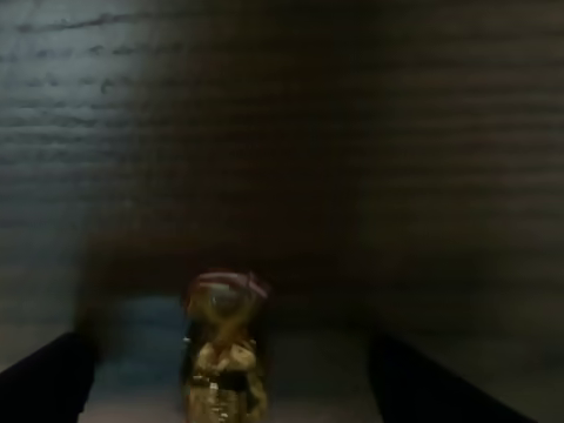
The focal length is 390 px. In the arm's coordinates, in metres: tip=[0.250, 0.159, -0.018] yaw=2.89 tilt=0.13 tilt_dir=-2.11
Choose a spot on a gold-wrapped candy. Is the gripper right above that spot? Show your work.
Gold-wrapped candy: at (222, 341)
Where the gripper would land: (236, 333)
Error right in the picture ≈ -0.004 m
Error up in the picture ≈ 0.006 m (as if seen from straight overhead; perspective puts the point's pixel below the landing spot)
Picture right, in the arm's axes = (cos(yaw), sin(yaw)) = (cos(2.89), sin(2.89)) = (-0.969, 0.249)
Picture up, in the arm's axes = (-sin(yaw), cos(yaw)) = (-0.249, -0.969)
Move = error right × picture right + error up × picture up = -0.004 × (-0.969, 0.249) + 0.006 × (-0.249, -0.969) = (0.002, -0.007) m
Goal = tip + move = (0.250, 0.159) + (0.002, -0.007) = (0.252, 0.152) m
Distance to move = √(0.002² + (-0.007)²) = 0.007 m
Lined up (within 0.02 m)? 0.007 < 0.02, so yes
